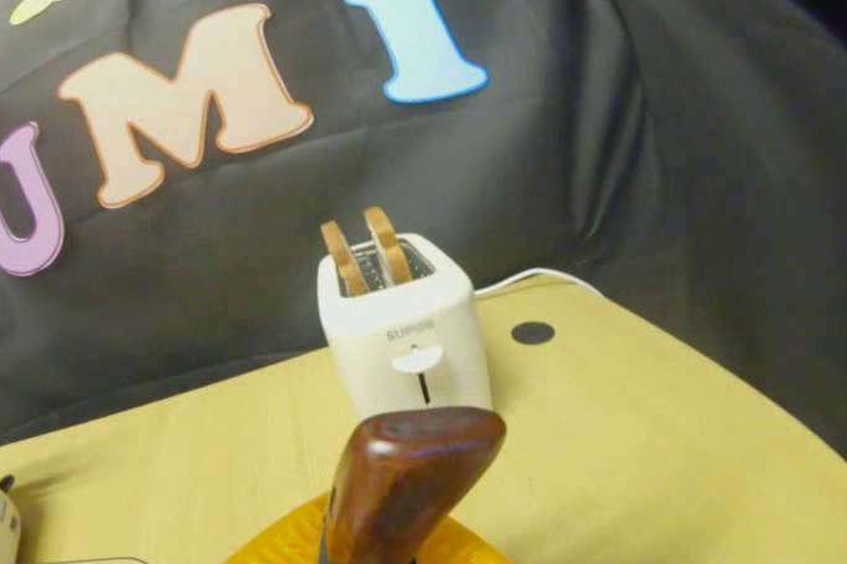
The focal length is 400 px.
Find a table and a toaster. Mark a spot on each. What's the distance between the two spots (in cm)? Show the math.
Table: at (667, 476), depth: about 24.6 cm
Toaster: at (405, 326), depth: about 29.1 cm
Gap across the image: about 26.5 cm
Depth gap = 29.1 - 24.6 = 4.5 cm
Straight-line distance = sqrt(gap across the image^2 + depth gap^2) = sqrt(26.5^2 + 4.5^2) = 26.9 cm
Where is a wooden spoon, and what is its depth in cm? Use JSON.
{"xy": [399, 476], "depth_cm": 7.0}
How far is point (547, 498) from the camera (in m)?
0.275
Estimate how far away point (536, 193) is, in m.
0.567
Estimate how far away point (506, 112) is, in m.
0.511
